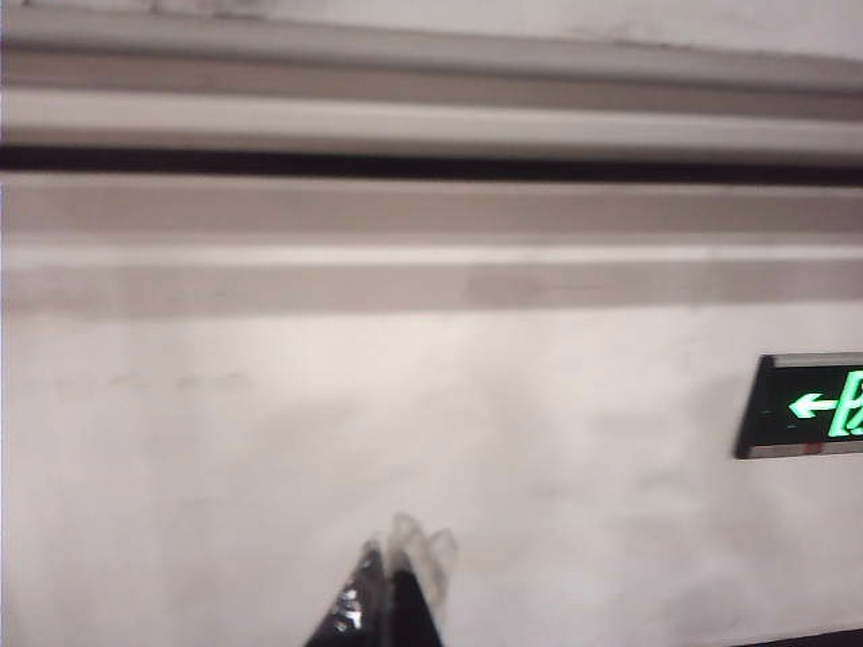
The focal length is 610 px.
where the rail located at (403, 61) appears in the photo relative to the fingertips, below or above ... above
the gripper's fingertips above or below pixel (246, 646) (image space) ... above
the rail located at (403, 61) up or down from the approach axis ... up
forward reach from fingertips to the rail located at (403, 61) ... 17.3cm
